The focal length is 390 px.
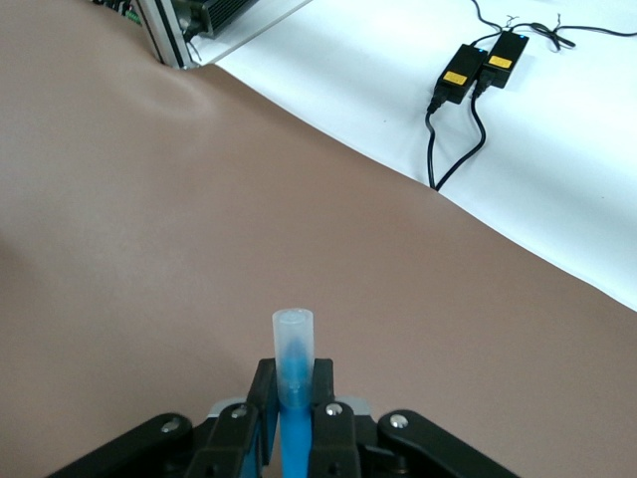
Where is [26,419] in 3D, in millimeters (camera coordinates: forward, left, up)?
(361, 278, -169)

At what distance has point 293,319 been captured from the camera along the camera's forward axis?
0.147 meters

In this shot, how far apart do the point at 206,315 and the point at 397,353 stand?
20.2cm

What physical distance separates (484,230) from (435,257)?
7.1 centimetres

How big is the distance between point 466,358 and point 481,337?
29mm

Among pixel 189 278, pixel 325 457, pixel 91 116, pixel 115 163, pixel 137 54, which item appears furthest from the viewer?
pixel 137 54

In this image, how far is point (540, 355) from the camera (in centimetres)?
37.8

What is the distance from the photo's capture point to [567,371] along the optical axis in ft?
1.212

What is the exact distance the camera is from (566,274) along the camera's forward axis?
0.420 metres

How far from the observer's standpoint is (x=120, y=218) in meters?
0.475

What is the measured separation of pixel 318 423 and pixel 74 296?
41.6 cm

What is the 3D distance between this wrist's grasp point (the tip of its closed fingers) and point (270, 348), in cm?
23.5

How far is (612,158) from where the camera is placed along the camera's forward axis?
0.508 metres

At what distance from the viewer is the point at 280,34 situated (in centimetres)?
66.2

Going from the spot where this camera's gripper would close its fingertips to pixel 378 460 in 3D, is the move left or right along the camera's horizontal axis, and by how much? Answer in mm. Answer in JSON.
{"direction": "right", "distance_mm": 27}

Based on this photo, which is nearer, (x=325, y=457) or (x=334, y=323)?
(x=325, y=457)

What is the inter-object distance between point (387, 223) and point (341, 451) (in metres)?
0.381

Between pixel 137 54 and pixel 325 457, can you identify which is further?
pixel 137 54

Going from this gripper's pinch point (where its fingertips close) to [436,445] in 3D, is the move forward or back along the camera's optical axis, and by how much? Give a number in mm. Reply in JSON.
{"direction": "back", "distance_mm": 65}

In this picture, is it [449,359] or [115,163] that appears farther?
[115,163]

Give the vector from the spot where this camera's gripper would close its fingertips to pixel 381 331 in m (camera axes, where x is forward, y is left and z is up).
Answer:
(0.231, -0.073, -0.033)

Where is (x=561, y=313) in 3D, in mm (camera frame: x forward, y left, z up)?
(399, -252, -76)

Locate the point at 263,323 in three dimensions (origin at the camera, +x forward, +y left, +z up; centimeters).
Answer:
(40.3, 6.0, -8.6)

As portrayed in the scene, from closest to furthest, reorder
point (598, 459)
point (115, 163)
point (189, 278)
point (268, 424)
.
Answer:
1. point (268, 424)
2. point (598, 459)
3. point (189, 278)
4. point (115, 163)

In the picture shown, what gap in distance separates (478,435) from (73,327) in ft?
1.372

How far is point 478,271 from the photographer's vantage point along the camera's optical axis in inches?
16.74

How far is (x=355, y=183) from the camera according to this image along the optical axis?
1.608 ft
